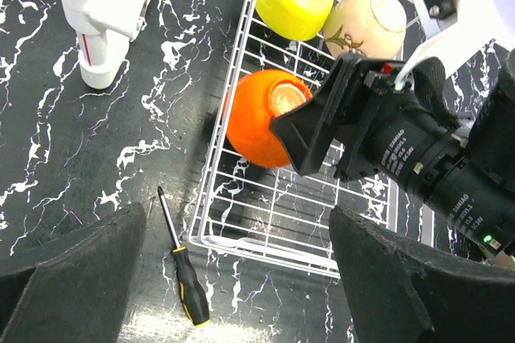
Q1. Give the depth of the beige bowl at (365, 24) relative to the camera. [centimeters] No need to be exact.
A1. 39

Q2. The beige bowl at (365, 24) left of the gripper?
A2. No

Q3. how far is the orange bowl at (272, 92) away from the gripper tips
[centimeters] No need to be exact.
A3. 20

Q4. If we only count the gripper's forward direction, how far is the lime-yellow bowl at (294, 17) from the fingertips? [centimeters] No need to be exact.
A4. 31

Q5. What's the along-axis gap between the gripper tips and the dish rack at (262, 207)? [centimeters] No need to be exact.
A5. 14

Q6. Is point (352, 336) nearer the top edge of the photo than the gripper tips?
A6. No

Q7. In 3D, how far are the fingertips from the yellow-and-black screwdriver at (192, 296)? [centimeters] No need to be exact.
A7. 21

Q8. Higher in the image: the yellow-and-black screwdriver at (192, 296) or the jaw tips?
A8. The jaw tips

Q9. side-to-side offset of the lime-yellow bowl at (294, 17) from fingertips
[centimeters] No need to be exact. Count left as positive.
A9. -7

